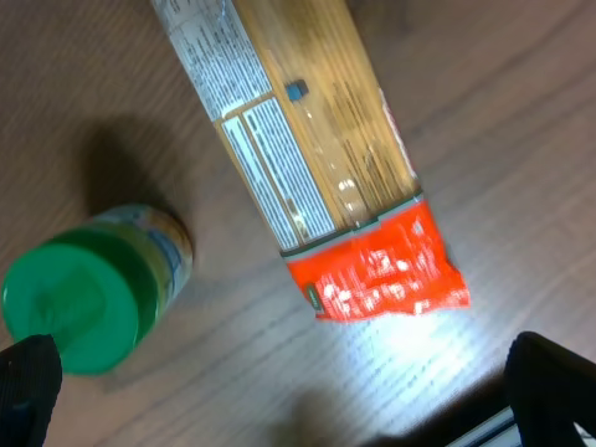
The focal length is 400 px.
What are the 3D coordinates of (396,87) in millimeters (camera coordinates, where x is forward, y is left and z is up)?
(223, -54, 75)

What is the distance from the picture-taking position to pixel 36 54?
22.9 centimetres

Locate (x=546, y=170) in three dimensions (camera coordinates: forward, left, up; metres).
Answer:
(0.230, -0.141, 0.030)

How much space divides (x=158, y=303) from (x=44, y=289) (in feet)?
0.16

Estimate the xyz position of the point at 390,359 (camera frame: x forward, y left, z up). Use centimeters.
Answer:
(26.8, -6.1, -9.0)

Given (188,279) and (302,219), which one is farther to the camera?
(188,279)

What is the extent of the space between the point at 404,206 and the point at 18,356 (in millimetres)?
179

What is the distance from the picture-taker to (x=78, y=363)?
182 millimetres

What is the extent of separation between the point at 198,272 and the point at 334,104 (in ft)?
0.45

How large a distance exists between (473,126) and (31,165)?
26.7 cm

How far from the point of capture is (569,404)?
76 millimetres

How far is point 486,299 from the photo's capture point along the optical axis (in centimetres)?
25.3

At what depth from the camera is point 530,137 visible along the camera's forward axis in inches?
8.90

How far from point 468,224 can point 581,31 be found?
115 millimetres

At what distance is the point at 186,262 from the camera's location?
239 mm

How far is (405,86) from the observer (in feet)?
0.73

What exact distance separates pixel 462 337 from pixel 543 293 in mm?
55

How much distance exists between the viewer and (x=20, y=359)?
8.0cm

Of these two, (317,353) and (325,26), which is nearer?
(325,26)

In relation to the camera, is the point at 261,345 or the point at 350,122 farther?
the point at 261,345

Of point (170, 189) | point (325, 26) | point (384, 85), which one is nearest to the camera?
point (325, 26)

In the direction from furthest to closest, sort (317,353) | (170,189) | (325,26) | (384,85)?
(317,353) > (170,189) > (384,85) > (325,26)

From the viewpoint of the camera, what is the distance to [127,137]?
0.783ft
